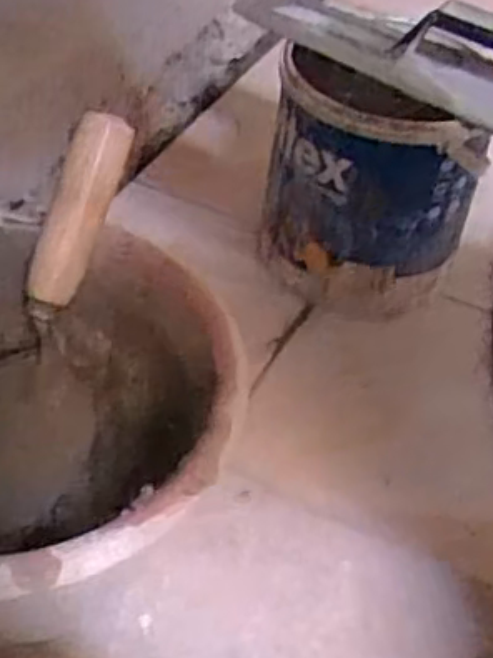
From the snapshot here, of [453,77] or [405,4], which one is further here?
[405,4]

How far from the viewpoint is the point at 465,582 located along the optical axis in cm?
64.0

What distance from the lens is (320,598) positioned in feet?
2.030

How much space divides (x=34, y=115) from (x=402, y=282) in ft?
1.113

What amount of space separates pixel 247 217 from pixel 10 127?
0.261 metres

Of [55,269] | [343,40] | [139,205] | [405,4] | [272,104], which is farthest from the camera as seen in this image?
[405,4]

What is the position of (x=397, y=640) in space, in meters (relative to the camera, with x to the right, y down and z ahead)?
(0.091, 0.188, 0.605)

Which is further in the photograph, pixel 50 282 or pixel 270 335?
pixel 270 335

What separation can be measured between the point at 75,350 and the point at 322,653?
0.777 feet

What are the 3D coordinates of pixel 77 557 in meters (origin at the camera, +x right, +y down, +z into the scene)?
(-0.076, 0.102, 0.445)

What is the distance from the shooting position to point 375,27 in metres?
0.821

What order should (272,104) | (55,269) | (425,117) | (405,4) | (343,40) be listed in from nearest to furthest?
(55,269) → (425,117) → (343,40) → (272,104) → (405,4)

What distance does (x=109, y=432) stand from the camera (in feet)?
1.989

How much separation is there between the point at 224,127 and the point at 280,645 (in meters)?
0.628

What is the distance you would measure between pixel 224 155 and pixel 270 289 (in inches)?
9.91

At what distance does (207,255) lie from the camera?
0.866 meters

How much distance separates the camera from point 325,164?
30.14 inches

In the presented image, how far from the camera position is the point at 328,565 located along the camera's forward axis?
2.092 ft

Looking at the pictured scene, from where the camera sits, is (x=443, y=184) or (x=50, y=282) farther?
(x=443, y=184)

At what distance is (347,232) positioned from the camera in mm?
787

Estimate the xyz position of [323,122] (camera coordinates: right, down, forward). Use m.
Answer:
(0.060, -0.160, 0.744)

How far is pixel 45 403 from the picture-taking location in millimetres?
611

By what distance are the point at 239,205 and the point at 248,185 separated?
0.050 meters
